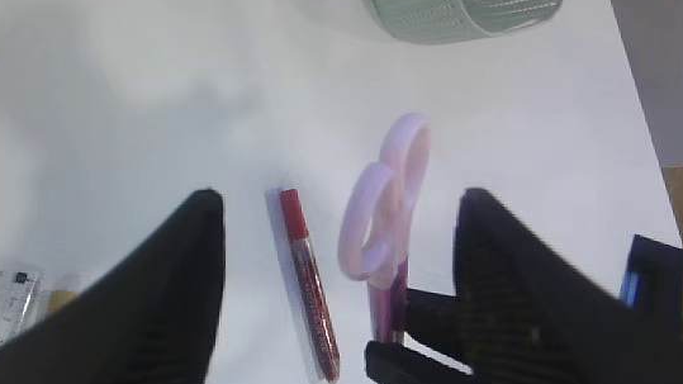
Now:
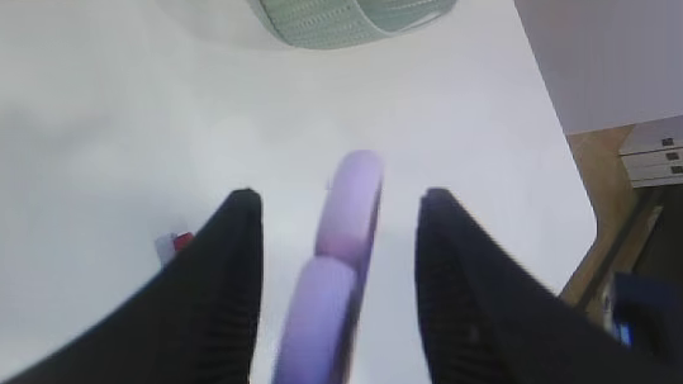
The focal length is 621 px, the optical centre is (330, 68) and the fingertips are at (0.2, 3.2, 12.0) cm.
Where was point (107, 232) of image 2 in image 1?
[227, 178]
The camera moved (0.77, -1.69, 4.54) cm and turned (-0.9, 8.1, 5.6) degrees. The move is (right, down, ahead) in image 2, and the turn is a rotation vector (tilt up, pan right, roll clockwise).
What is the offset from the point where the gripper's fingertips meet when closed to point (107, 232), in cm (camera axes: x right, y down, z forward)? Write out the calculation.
In image 1: (227, 178)
Lens distortion: small
Without the rotation = (227, 178) rotated by (0.9, -8.1, -5.6) degrees = (146, 186)
Parallax in y = 186 - 232 = -46 px
Pixels from centre = 186 - 68 = 118 px
Depth = (focal length * move down - pixels from centre * move ahead) / parallax = (621 * (-1.69) - 118 * 4.54) / (-46) = (-1049.49 - 535.72) / (-46) = -1585.21 / (-46) = 34.5 cm
Right of the camera = (x - centre x) * depth / focal length = (107 - 330) * 34.5 / 621 = -12.4 cm
Down from the camera = (y - centre y) * depth / focal length = (232 - 68) * 34.5 / 621 = 9.1 cm
Offset = (right, down, depth) - fingertips = (-12.4, 9.1, 34.5) - (0.2, 3.2, 12.0) = (-12.6, 5.9, 22.5) cm
Between the fingers? no
